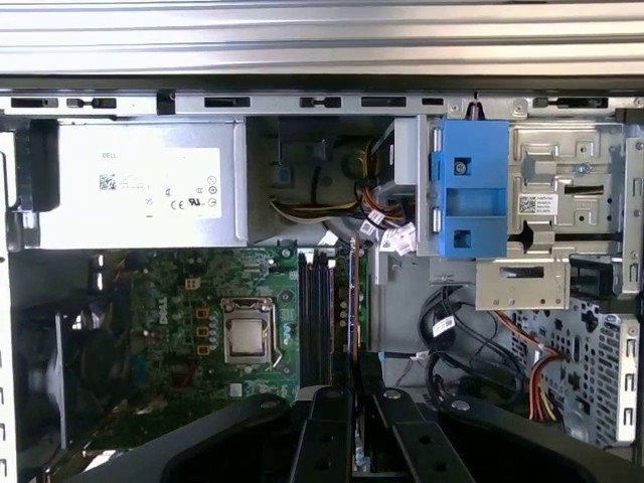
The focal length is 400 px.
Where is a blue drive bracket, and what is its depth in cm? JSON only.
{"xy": [468, 170], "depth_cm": 23.9}
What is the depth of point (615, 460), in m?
0.078
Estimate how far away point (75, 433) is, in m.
0.266
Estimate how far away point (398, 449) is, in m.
0.085
